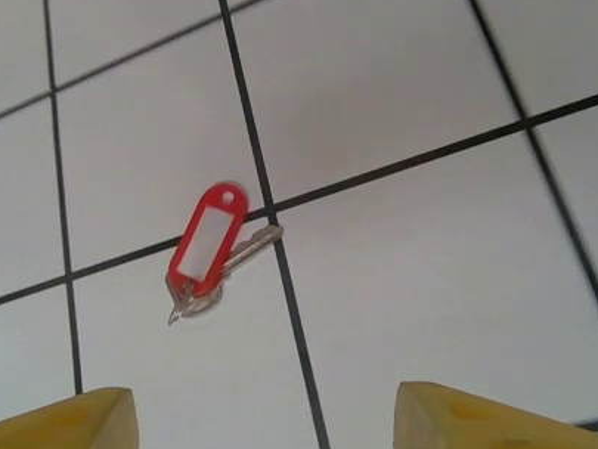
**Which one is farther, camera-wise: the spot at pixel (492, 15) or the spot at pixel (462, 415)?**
the spot at pixel (492, 15)

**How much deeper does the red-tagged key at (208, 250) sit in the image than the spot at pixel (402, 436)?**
14.7 cm

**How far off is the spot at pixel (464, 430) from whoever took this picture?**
7.5 cm

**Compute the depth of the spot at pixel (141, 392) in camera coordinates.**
23.3 cm

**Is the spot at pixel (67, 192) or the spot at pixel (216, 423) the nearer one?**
the spot at pixel (216, 423)

